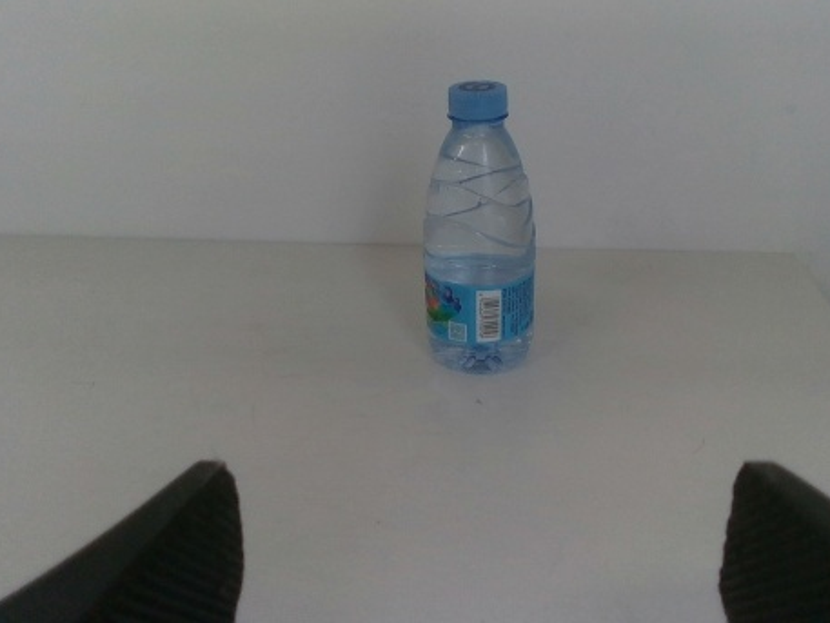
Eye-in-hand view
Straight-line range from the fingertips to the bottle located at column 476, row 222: 0.342m.
